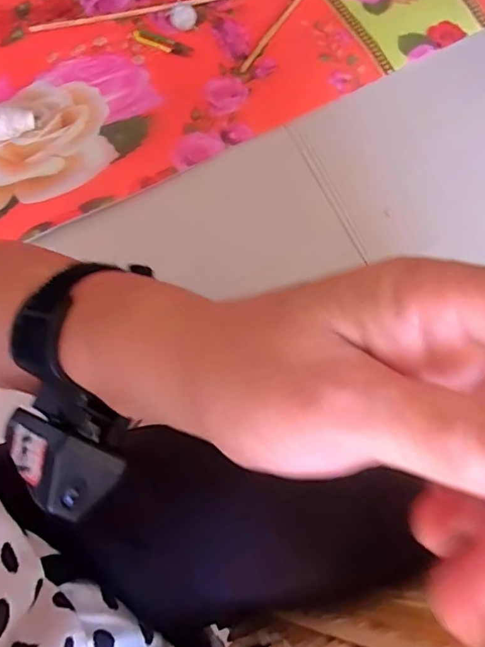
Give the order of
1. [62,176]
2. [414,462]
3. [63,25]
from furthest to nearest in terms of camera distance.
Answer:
[63,25] > [62,176] > [414,462]

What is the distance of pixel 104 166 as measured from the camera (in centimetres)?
83.6

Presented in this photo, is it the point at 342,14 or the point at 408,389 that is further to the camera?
the point at 342,14

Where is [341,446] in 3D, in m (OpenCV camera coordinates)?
(0.023, 0.028, 0.122)

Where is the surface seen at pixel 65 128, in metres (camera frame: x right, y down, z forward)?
(-0.321, -0.355, 0.860)

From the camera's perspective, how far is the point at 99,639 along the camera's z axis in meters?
0.330

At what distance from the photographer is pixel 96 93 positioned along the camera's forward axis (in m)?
0.892

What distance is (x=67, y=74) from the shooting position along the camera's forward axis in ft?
2.973

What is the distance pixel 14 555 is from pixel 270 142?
761 mm

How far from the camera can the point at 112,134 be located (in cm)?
85.6

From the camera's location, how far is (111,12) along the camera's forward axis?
96.5 cm

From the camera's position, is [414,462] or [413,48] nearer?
[414,462]

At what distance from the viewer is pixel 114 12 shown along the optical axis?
953 mm

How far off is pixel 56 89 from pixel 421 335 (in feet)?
3.236

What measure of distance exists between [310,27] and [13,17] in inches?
24.35

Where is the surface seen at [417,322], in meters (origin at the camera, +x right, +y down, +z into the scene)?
(0.042, -0.001, 0.122)

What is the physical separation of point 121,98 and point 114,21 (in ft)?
0.632

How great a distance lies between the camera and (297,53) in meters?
0.892

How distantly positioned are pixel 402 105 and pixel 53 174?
66.1cm

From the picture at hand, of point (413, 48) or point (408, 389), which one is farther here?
point (413, 48)

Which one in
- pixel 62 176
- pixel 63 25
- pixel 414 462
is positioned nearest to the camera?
pixel 414 462

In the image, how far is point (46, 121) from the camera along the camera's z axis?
86.0 centimetres

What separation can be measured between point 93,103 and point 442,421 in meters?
0.939
